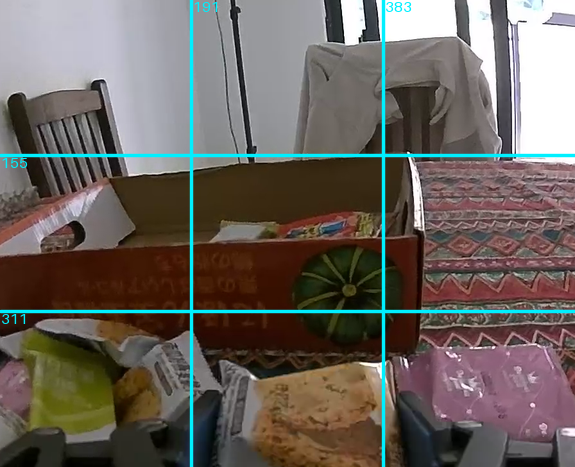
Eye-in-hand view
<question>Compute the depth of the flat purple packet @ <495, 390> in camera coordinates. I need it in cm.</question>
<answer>about 18.2 cm</answer>
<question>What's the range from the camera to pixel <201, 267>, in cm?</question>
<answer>about 25.9 cm</answer>
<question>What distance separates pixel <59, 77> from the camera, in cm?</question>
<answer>about 111.3 cm</answer>
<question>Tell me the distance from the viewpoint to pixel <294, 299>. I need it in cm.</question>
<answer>about 25.5 cm</answer>
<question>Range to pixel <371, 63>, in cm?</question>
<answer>about 119.6 cm</answer>
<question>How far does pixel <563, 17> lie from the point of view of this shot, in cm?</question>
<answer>about 294.4 cm</answer>
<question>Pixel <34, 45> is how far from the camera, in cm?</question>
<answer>about 100.0 cm</answer>
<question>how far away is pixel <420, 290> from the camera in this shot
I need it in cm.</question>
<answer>about 24.0 cm</answer>
